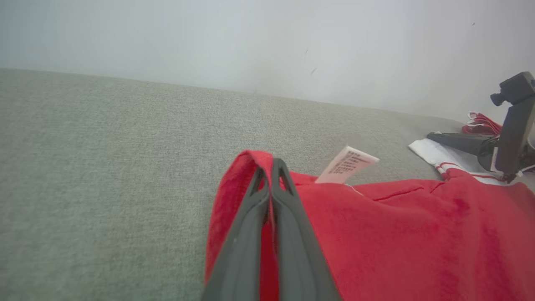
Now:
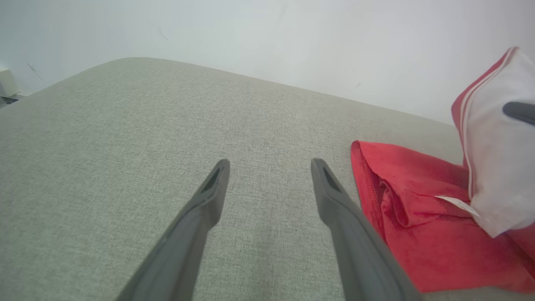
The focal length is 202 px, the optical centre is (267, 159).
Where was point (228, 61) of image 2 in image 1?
[107, 50]
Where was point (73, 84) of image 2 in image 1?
out of view
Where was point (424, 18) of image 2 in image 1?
out of view
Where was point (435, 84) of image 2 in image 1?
[398, 66]
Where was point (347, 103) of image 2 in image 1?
[319, 124]
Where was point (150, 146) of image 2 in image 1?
out of view
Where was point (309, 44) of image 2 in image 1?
[241, 16]
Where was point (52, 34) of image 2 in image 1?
out of view
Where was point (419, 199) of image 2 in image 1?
moved
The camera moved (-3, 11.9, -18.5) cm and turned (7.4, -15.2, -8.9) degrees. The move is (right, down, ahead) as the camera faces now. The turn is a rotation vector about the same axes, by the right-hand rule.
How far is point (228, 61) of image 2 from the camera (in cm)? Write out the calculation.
In image 1: (107, 50)
Lens distortion: too large to triangulate
Depth ≈ 59.8 cm
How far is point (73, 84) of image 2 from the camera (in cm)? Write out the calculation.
In image 1: out of view, so can't triangulate
Depth ≈ 29.5 cm
